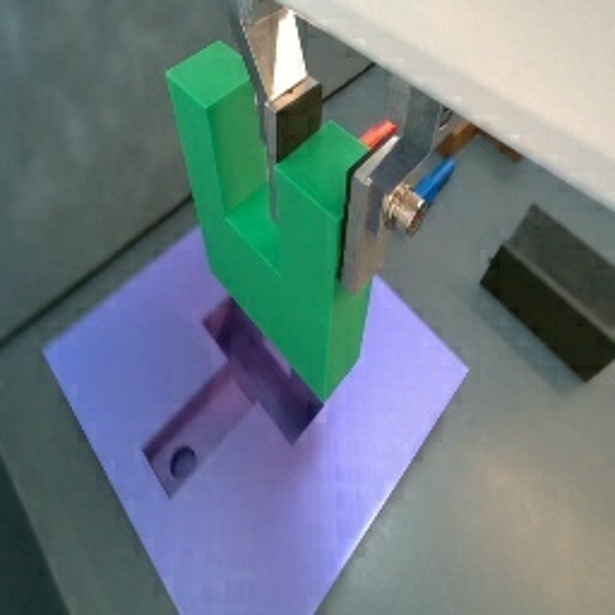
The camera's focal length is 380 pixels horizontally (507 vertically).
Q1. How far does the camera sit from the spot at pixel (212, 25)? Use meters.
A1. 0.412

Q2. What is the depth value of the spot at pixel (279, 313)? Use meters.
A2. 0.190

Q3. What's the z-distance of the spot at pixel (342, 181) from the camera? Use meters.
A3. 0.131

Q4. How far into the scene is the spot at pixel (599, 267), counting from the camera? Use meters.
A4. 0.375

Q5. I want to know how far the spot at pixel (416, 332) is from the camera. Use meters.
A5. 0.303

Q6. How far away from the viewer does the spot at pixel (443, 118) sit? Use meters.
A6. 0.101

